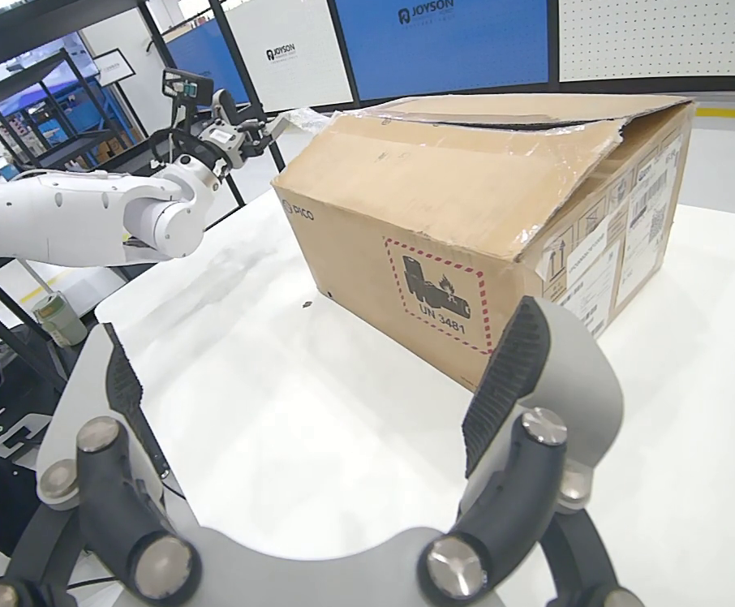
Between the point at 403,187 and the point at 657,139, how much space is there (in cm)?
18.3

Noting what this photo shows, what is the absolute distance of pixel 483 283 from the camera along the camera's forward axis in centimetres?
25.7

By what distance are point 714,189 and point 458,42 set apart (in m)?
1.617

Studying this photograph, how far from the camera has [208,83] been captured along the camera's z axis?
0.466 m

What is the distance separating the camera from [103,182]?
0.432 meters

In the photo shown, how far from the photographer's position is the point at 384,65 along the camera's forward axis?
2.685m

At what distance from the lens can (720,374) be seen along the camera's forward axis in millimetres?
321

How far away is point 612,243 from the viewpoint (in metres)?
0.305

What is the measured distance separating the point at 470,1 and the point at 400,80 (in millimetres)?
697

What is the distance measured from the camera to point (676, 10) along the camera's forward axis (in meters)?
1.704

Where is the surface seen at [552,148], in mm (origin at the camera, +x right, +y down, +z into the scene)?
(117, -97, 261)

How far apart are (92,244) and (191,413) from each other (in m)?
0.240

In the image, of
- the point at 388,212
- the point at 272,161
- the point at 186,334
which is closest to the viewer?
the point at 388,212

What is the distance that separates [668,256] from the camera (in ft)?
1.368

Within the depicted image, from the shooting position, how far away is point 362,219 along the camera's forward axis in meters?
0.322

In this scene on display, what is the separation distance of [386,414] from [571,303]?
0.594ft

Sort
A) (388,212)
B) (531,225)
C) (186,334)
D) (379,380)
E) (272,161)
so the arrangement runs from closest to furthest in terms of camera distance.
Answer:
(531,225) → (388,212) → (379,380) → (186,334) → (272,161)

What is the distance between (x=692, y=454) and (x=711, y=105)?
2241mm

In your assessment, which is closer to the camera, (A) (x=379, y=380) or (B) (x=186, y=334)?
(A) (x=379, y=380)

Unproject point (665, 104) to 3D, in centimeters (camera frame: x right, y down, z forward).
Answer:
(20.7, -13.7, 28.0)

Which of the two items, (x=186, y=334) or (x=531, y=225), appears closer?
(x=531, y=225)

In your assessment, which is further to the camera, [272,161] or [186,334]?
[272,161]

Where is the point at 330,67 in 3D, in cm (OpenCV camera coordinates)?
(-30.6, -177.2, 291.7)
